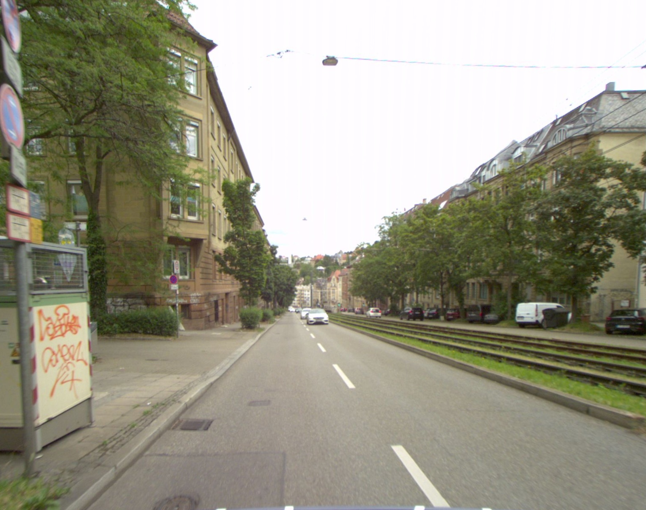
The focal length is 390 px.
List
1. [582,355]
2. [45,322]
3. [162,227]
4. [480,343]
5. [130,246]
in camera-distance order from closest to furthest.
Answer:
[45,322] → [582,355] → [480,343] → [130,246] → [162,227]

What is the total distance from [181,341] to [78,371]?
13.4 m

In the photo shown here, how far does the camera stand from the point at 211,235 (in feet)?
82.2

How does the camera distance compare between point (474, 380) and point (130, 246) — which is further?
point (130, 246)

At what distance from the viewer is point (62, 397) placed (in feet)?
11.7

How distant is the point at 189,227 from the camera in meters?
20.9

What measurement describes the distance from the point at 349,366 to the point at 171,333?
908 cm

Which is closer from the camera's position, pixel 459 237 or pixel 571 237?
pixel 571 237

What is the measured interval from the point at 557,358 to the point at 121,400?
39.8 ft

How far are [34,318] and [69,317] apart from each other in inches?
22.5

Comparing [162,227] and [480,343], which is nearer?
[480,343]

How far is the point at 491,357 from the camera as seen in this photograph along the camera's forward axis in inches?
490

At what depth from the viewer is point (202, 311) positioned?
22.2 metres

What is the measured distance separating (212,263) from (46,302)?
22.7m

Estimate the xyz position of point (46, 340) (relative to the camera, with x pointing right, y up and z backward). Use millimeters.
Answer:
(-2699, -808, -3429)

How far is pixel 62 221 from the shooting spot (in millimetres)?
9821

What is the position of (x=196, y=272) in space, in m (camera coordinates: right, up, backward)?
(-7.52, -1.02, -22.06)

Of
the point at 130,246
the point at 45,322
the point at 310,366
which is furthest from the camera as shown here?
the point at 130,246

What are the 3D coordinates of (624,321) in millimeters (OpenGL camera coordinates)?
(15370, -3569, -21127)

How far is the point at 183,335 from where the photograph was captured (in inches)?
718

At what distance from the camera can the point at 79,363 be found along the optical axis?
387cm

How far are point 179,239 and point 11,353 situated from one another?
15539 millimetres

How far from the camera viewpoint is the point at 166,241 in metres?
19.9
